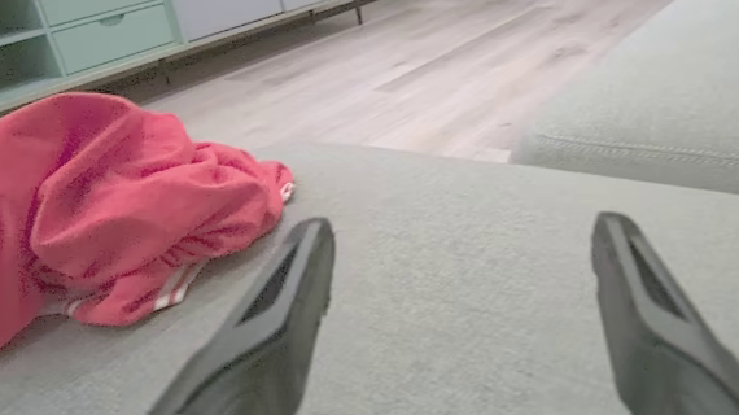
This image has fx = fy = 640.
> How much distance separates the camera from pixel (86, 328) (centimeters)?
38.2cm.
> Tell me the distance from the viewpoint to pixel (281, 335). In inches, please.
3.4in.
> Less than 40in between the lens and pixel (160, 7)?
No.
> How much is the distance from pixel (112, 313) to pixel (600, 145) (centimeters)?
43.5cm.
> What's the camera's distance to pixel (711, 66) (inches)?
24.3in.
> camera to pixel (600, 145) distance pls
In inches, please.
23.0in.
